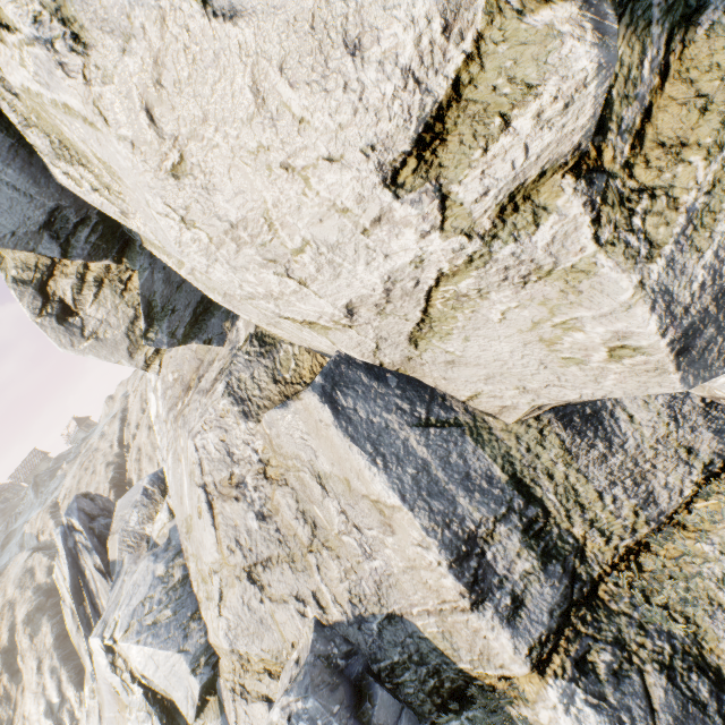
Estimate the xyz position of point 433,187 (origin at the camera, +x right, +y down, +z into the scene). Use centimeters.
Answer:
(61, -150, 312)

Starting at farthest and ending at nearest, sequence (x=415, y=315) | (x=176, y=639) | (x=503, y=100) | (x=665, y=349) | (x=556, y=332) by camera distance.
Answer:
(x=176, y=639)
(x=415, y=315)
(x=556, y=332)
(x=665, y=349)
(x=503, y=100)

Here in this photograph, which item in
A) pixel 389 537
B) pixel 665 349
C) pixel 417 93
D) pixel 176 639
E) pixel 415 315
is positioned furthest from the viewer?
pixel 176 639

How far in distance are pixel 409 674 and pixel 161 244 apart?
848cm

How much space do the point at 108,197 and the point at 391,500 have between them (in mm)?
6517

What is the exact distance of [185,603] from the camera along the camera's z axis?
10062mm

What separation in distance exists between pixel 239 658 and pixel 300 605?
2.82 m

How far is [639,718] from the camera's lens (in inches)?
185

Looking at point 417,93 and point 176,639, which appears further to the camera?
point 176,639

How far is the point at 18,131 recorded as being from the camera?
662cm

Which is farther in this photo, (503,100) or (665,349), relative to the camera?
(665,349)

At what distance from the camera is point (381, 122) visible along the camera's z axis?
109 inches

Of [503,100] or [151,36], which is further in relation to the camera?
[151,36]

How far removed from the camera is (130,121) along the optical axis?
13.5 ft

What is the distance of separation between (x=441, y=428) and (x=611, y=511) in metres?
2.56

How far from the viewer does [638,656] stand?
484 cm

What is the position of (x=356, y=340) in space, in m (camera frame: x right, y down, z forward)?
(-0.10, -0.35, 5.79)

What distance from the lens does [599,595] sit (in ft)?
17.0

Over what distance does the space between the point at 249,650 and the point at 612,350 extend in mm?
9591

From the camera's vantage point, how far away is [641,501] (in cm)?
493

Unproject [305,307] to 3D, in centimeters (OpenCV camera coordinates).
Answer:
(-84, -81, 535)

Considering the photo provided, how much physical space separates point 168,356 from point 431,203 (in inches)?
418

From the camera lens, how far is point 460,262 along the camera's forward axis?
11.4ft
